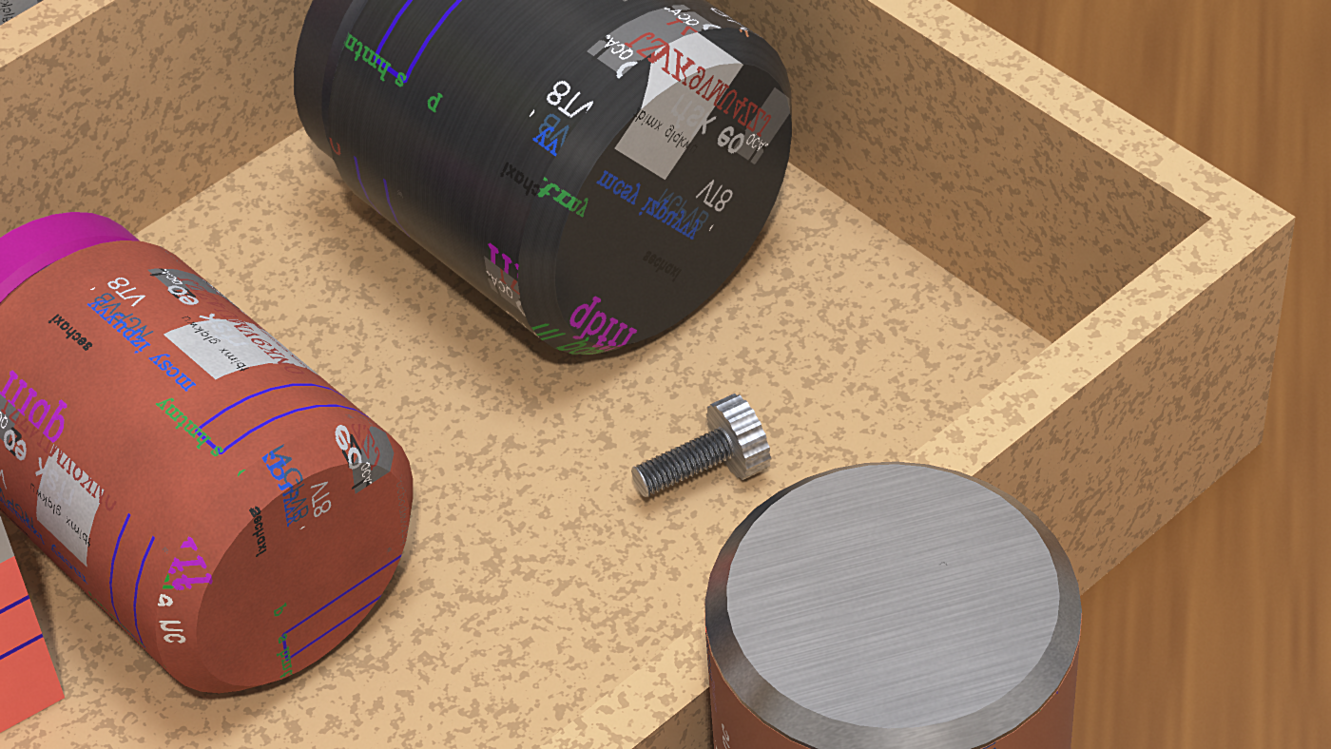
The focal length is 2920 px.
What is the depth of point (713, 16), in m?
0.673
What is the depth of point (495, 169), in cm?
65.9
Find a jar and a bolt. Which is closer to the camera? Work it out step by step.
Jar: at (186, 459), depth ≈ 60.7 cm
Bolt: at (721, 444), depth ≈ 67.5 cm
Comparison: 60.7 < 67.5
Closer: jar
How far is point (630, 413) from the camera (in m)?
0.699
